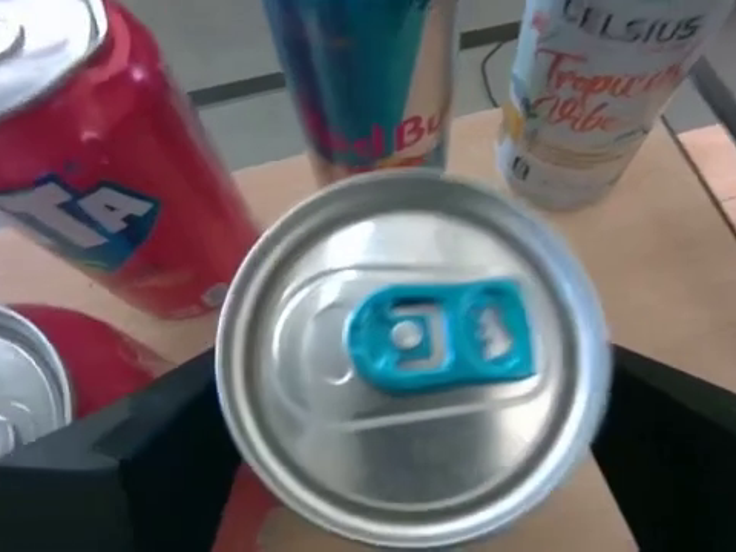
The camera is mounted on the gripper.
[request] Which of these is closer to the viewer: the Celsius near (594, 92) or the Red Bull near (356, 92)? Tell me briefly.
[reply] The Red Bull is closer.
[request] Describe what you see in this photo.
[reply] A drink with a bright blue pull tab is seen from above, between the dark jaws of a gripper. Behind it, on a light brown surface, are other drinks, including a red one on the left, one with Red Bull lettering and a pale one labelled Celsius. The background is a plain grey floor with a dark line across it.
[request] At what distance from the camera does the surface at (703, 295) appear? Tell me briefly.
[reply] I'd estimate 20.5 cm.
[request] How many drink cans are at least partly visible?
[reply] Five cans
